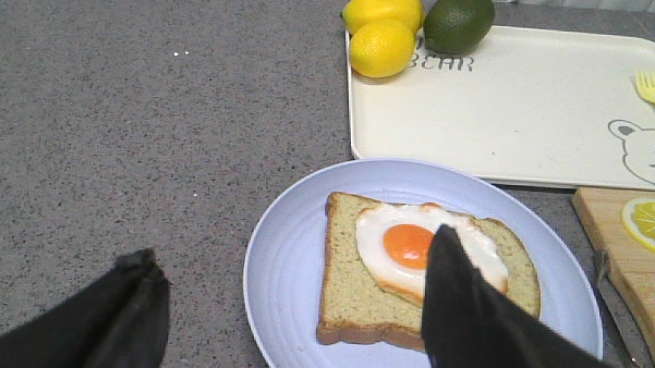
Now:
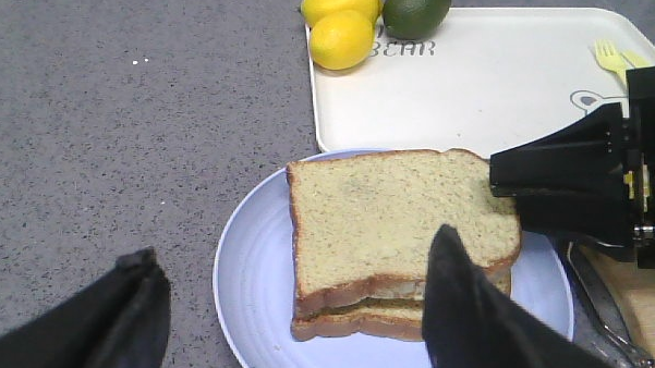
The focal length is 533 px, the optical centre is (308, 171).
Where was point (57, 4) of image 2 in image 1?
out of view
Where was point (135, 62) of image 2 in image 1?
[176, 54]
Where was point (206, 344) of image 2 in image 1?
[230, 338]
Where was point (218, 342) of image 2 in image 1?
[242, 337]
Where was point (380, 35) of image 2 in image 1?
[420, 47]
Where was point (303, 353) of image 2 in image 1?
[327, 356]
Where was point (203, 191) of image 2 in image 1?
[235, 186]
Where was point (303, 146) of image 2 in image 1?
[336, 151]
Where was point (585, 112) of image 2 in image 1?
[623, 142]
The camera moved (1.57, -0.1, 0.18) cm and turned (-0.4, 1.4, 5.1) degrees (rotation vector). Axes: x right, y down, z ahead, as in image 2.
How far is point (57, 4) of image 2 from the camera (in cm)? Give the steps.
Match in image 1: out of view, so can't triangulate
Depth by eye ≈ 64.3 cm
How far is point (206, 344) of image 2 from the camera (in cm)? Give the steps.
Match in image 1: (230, 338)
Lens distortion: small
Corrected for the turn = (230, 338) rotated by (0.4, -1.4, -5.1) degrees = (232, 341)
Parallax in x = 232 - 206 = 26 px
Pixels from centre = 232 - 308 = -76 px
Depth = (focal length * move right - pixels from centre * move ahead) / parallax = (533 * 1.57 - (-76) * 0.18) / 26 = (836.81 - (-13.68)) / 26 = 850.49 / 26 = 32.7 cm
